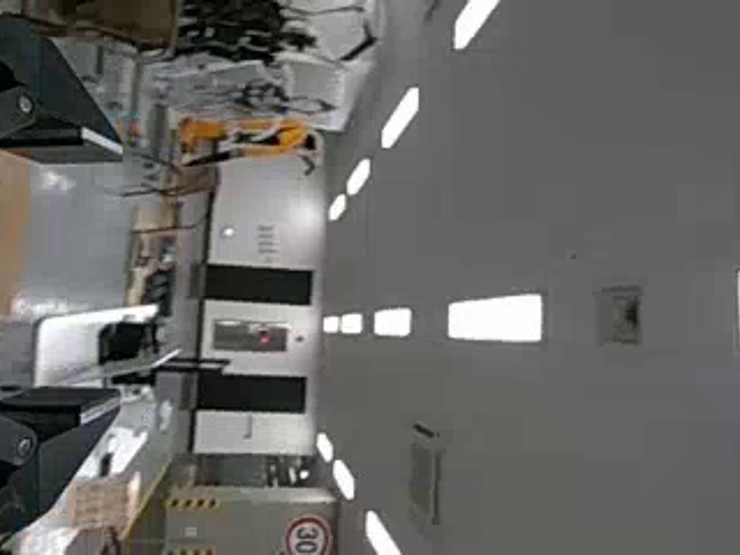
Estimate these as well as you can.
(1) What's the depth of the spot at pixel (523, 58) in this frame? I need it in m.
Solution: 3.18 m
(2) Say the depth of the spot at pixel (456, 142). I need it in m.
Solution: 4.19 m
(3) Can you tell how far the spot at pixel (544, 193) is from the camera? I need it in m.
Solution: 2.88 m
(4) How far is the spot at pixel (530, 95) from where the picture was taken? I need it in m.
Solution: 3.07 m
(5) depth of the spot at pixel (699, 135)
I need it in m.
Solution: 1.87 m
